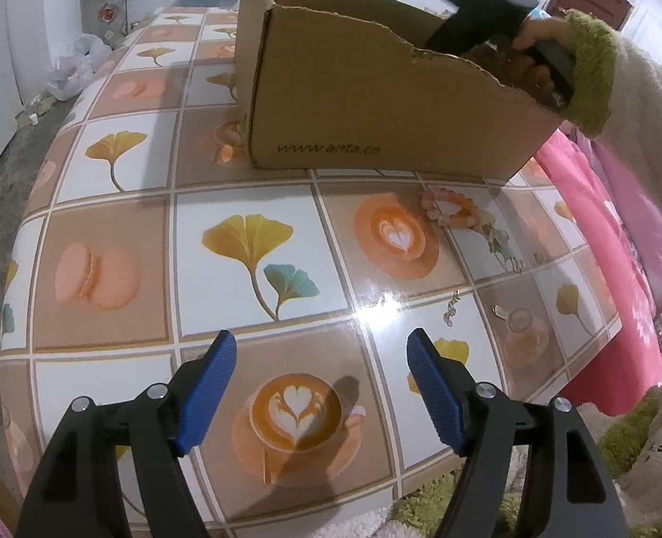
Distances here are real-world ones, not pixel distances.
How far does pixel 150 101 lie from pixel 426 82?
0.759ft

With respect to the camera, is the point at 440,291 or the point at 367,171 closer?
the point at 440,291

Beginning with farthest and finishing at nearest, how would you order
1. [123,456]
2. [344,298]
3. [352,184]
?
[352,184], [344,298], [123,456]

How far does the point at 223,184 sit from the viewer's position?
0.17 metres

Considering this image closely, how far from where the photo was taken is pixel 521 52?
167 millimetres

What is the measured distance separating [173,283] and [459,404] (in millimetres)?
140

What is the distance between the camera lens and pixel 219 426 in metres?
0.11

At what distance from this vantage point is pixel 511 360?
175mm

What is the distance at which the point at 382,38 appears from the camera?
4.41 inches

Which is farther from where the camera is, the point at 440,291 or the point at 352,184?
the point at 352,184

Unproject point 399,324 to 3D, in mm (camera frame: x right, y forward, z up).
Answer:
(40, 162, -32)

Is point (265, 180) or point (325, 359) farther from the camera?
point (265, 180)

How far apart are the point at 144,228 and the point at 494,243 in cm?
26.6

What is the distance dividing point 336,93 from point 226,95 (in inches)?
5.53

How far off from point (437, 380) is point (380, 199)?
0.488 feet

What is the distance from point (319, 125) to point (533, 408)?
0.18 m

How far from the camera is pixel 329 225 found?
0.593 feet

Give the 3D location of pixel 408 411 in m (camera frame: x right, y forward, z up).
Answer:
(0.042, 0.140, -0.077)

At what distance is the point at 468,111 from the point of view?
0.572 ft

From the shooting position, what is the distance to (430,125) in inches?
7.23

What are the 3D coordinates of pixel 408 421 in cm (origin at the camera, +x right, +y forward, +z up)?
(4.3, 13.8, -8.3)

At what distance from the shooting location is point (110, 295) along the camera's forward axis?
4.75 inches

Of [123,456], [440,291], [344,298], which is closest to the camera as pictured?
[123,456]
